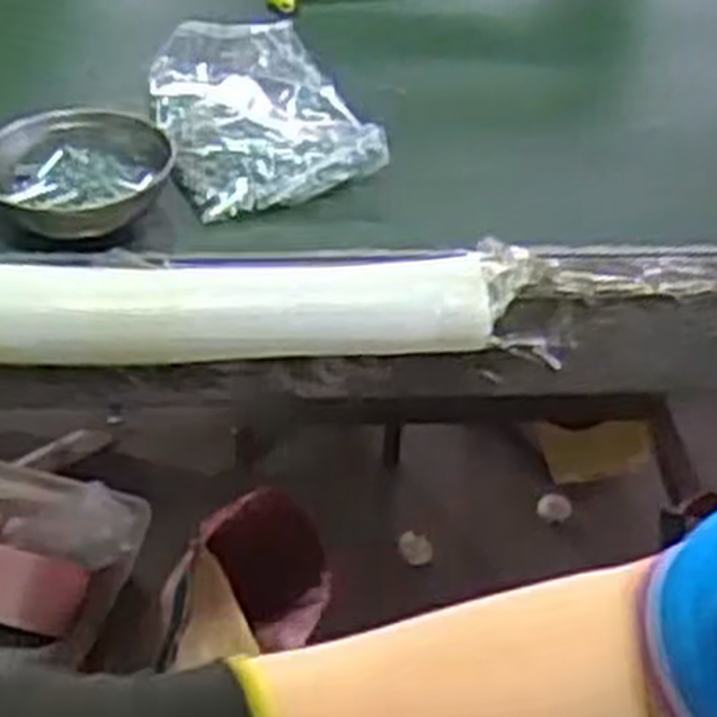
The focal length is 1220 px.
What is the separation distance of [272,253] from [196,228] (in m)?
0.070

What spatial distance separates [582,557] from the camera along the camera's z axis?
2.065 meters

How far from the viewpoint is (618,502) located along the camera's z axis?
2101 mm

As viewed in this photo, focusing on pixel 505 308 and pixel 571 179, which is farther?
pixel 571 179

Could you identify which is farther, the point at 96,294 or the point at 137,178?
the point at 137,178

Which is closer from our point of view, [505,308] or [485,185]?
[505,308]

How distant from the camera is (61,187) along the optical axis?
997 mm

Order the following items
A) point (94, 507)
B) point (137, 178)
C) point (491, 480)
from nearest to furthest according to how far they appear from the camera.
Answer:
point (137, 178)
point (94, 507)
point (491, 480)

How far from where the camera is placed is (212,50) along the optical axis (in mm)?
1192

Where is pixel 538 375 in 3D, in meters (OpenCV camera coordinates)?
(0.144, 0.014, 0.993)

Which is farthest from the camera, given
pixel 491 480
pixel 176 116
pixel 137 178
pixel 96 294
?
pixel 491 480

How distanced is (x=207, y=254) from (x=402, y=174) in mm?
243

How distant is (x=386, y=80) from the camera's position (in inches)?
48.56

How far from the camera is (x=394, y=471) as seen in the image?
78.96 inches

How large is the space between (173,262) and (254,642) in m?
0.580

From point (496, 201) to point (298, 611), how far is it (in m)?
0.555

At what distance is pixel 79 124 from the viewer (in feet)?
3.373

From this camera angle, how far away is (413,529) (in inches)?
78.18

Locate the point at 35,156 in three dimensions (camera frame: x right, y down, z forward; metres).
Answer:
(-0.269, -0.168, 1.014)

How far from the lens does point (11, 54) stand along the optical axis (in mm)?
1205

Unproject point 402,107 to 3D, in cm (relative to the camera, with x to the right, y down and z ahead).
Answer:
(4.2, -24.7, 121.9)

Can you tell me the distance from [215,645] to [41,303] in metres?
0.600

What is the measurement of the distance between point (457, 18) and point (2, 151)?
1.916ft
